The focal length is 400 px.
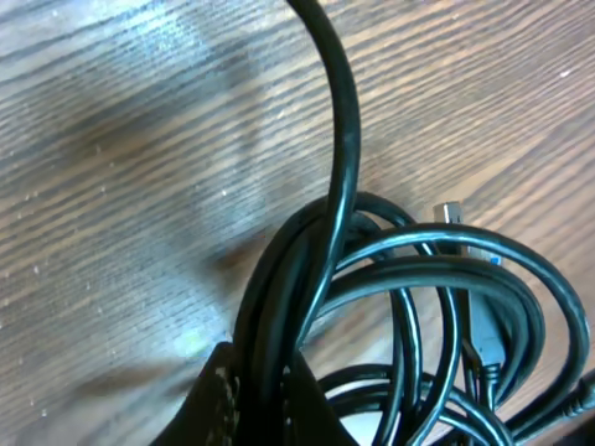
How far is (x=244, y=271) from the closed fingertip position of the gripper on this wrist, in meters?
0.069

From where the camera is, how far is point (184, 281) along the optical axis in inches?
6.06

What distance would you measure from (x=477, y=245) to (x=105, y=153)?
120 millimetres

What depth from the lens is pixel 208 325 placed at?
0.163 metres

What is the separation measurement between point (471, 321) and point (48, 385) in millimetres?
158

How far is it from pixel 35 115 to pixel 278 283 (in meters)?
0.097

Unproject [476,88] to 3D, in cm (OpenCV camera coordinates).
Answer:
(7.4, -5.6, 17.2)

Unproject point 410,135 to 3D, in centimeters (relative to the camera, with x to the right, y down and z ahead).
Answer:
(4.6, -3.6, 16.8)

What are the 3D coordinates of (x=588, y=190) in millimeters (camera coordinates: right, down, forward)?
(145, -16, 212)

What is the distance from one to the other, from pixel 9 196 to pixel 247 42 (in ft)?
0.308

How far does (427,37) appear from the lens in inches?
6.20

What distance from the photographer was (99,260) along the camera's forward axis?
140 millimetres

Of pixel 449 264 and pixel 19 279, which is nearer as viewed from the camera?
pixel 449 264

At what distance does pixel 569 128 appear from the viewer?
0.640ft

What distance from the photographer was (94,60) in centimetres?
12.1

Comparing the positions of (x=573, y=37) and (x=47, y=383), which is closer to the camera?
(x=47, y=383)

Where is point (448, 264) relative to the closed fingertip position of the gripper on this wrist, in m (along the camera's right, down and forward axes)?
(0.048, -0.023, 0.015)

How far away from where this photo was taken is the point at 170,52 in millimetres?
128

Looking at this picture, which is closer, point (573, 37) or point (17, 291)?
point (17, 291)

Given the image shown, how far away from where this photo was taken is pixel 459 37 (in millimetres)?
162

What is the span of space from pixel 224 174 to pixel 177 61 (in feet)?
0.135

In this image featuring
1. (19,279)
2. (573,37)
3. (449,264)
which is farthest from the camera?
(573,37)

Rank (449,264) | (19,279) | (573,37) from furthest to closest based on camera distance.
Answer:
(573,37) → (19,279) → (449,264)

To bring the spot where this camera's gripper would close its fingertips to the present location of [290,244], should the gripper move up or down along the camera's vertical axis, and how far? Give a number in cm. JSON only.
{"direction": "up", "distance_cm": 2.9}

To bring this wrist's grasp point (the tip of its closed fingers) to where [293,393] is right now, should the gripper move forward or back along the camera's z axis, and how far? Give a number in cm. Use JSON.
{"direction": "back", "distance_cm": 2.5}

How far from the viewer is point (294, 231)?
96mm

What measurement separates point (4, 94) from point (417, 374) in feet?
0.511
